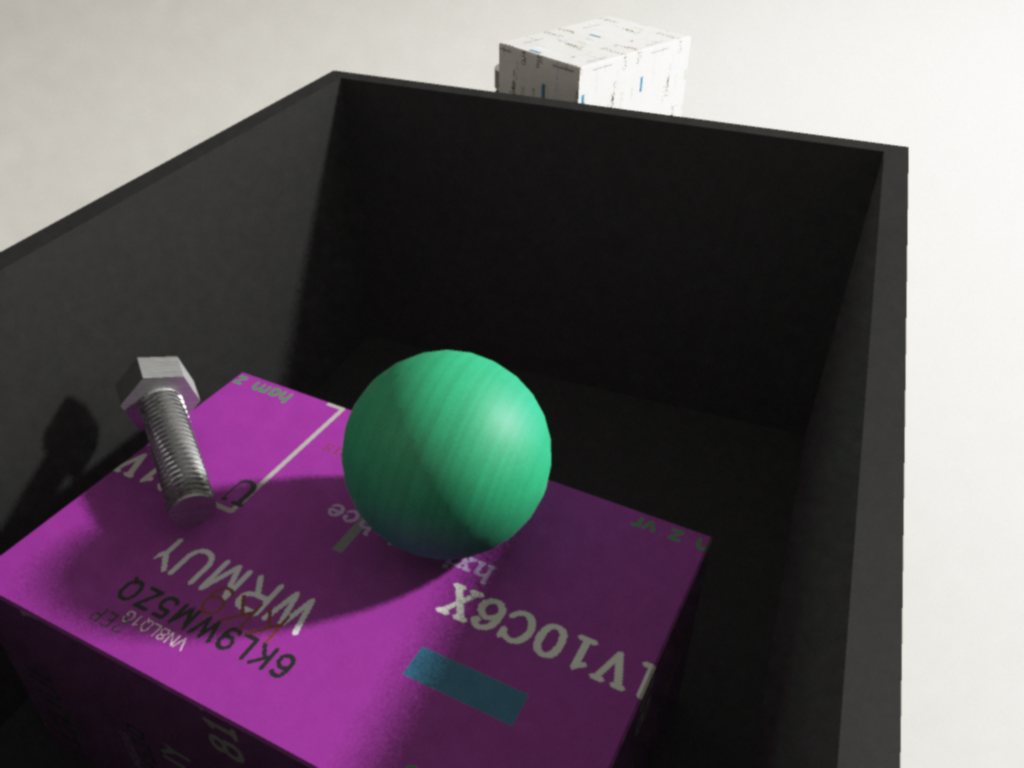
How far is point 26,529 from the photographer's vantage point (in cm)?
32.9

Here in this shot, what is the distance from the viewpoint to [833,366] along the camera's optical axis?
393 mm

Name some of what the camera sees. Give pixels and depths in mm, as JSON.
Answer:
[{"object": "ball", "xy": [446, 455], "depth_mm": 244}]

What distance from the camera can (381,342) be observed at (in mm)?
560

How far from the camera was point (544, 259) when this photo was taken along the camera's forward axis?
485mm

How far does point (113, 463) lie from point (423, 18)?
104.0 cm

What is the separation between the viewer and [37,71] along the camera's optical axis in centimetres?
102.1

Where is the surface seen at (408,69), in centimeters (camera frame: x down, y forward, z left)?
(-38.1, 104.3, 12.5)

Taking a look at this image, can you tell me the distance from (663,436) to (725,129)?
0.170 meters

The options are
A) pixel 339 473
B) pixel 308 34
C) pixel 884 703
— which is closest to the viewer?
pixel 884 703

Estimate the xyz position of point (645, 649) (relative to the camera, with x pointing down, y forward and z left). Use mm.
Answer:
(79, 257, -40)

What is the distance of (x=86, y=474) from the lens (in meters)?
0.352

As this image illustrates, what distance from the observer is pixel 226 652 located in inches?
10.04

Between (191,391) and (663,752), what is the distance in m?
0.229

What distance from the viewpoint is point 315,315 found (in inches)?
19.54

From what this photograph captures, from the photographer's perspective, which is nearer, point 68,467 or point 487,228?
point 68,467

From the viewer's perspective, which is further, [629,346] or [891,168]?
[629,346]

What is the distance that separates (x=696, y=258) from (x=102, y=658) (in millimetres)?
328
